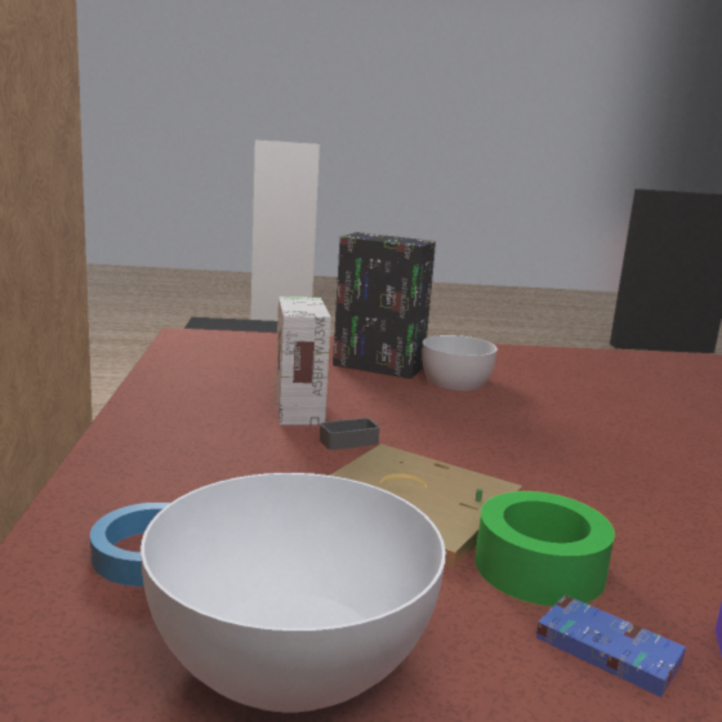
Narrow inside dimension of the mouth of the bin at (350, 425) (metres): 0.03
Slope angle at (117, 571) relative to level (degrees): 90
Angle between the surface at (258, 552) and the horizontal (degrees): 59
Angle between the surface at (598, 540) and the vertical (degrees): 90
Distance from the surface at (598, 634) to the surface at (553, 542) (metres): 0.15
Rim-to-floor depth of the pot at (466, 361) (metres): 0.05
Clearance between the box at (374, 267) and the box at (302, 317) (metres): 0.15
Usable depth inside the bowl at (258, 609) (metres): 0.09
